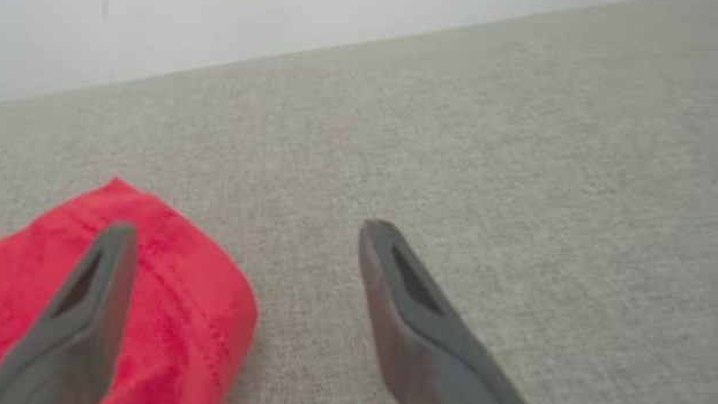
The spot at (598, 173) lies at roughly 220 millimetres from the camera.
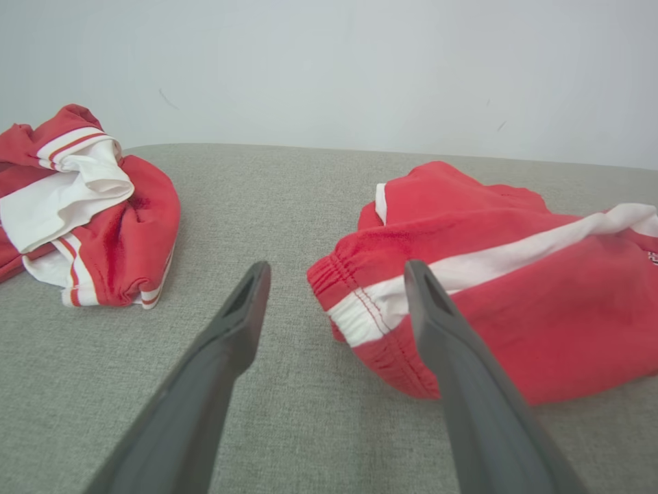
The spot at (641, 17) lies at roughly 481 millimetres from the camera.
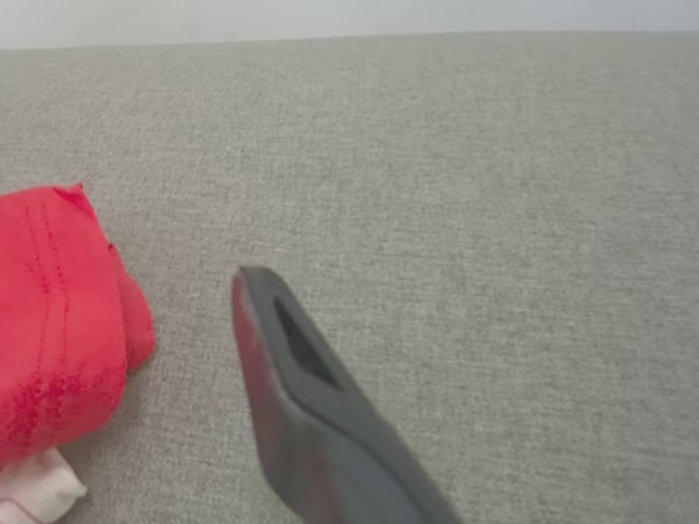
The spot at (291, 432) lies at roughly 88 millimetres from the camera.
